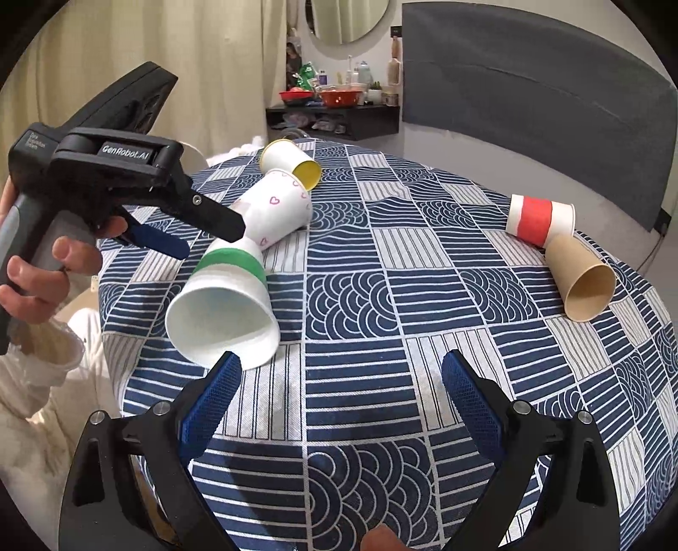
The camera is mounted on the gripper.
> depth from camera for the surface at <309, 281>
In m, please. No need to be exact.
0.23
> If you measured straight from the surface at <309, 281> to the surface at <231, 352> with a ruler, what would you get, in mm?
137
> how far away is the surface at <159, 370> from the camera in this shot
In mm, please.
162
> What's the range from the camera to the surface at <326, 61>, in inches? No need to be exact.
40
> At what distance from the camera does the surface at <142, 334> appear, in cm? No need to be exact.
19
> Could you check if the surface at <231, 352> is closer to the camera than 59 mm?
nope
